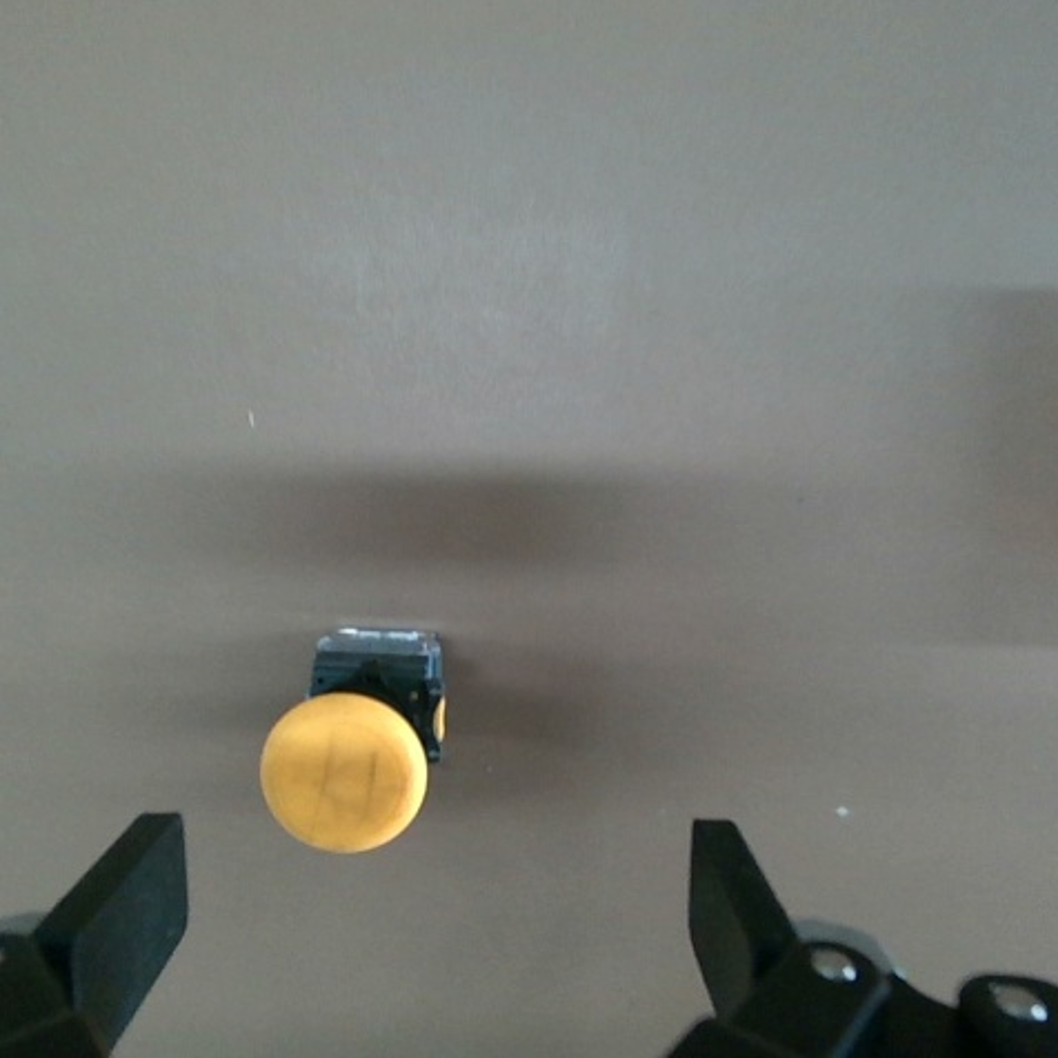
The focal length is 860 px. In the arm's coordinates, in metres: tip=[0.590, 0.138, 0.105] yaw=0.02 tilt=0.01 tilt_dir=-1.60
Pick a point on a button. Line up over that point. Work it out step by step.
Button: pixel (347, 770)
Where the gripper would land: (466, 672)
Offset right in the image ≈ -0.024 m
Offset up in the image ≈ 0.000 m
Image right, in the arm's axes = (cos(yaw), sin(yaw)) = (cos(0.02), sin(0.02)) = (1.000, 0.020)
Image up, in the arm's axes = (-sin(yaw), cos(yaw)) = (-0.020, 1.000)
Move = offset right · image right + offset up · image up = -0.024 · (1.000, 0.020) + 0.000 · (-0.020, 1.000) = (-0.024, 0.000) m
New position = tip + move = (0.590, 0.138) + (-0.024, 0.000) = (0.566, 0.138) m
Length of the move = √((-0.024)² + 0.000²) = 0.024 m
Already lined up (within 0.02 m)? 0.024 ≥ 0.02, so no
